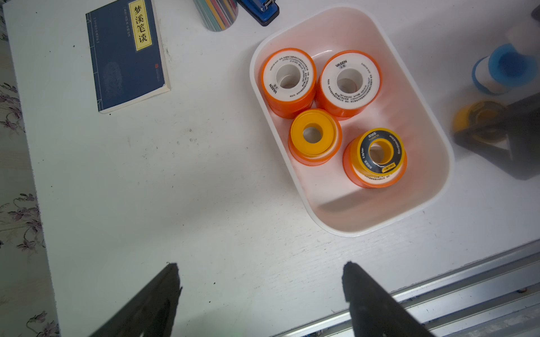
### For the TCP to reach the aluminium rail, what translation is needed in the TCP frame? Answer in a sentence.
The aluminium rail is 25 cm to the right, 14 cm down and 9 cm forward.

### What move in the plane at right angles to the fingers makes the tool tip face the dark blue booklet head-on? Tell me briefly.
About 24 cm to the left and 10 cm up.

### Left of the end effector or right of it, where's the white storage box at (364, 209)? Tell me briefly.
right

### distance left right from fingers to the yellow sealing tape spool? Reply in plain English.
Roughly 27 cm to the right for the yellow sealing tape spool.

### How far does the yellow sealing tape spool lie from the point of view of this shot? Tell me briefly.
Roughly 24 cm.

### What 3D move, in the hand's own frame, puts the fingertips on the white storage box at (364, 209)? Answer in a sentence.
Move the gripper 13 cm to the right, 7 cm down and 14 cm forward.

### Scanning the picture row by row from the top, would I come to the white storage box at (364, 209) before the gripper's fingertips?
Yes.

